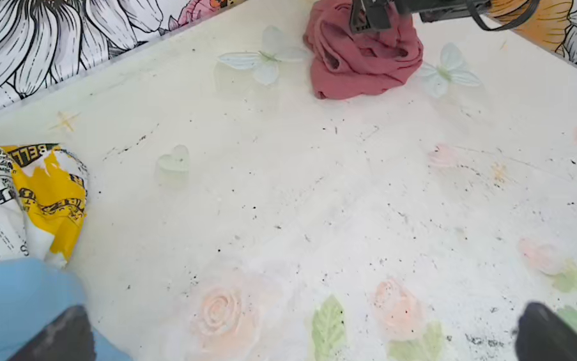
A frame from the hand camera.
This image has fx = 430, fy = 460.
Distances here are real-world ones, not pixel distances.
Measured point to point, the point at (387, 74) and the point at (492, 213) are 19.0 cm apart.
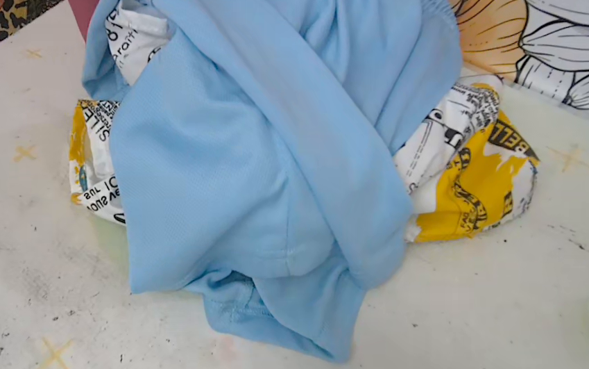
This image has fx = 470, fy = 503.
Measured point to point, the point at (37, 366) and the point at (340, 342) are 20.3 cm apart.
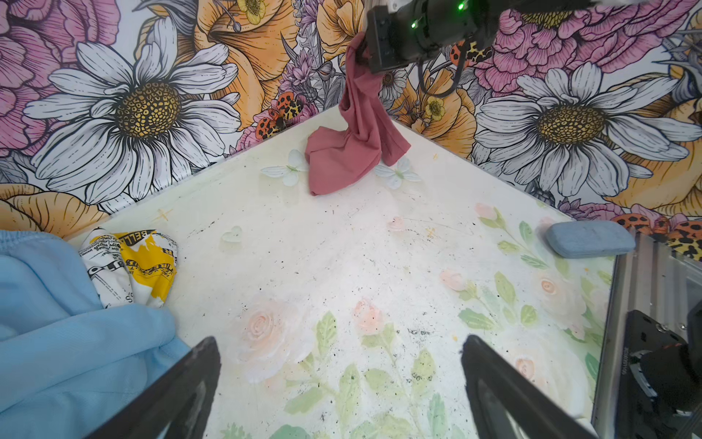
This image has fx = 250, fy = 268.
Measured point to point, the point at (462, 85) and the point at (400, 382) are 61.7 cm apart.
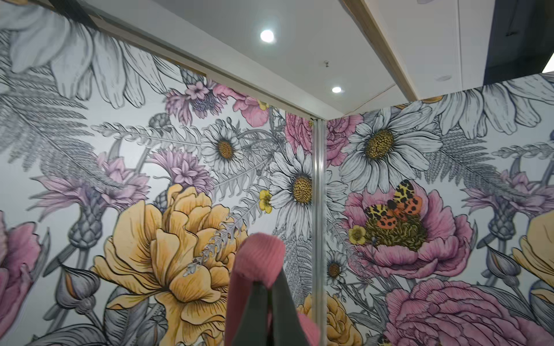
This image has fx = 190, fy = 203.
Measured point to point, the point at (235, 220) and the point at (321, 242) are 38.1 cm apart.
